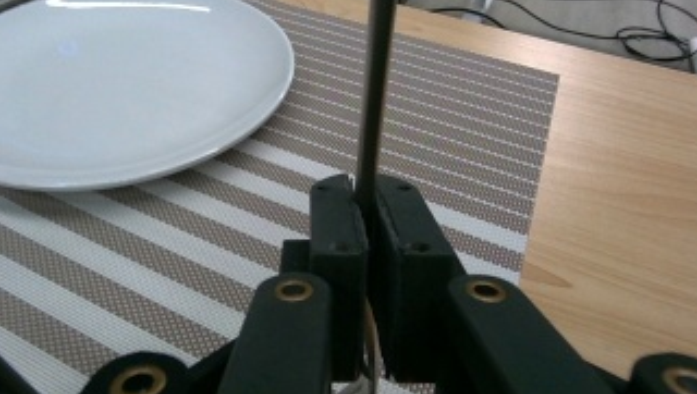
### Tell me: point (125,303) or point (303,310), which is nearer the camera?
Point (303,310).

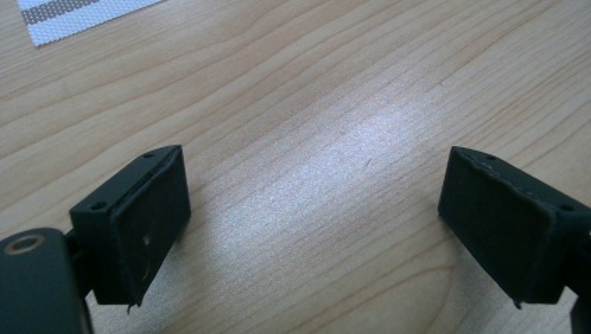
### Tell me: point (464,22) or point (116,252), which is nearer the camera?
Point (116,252).

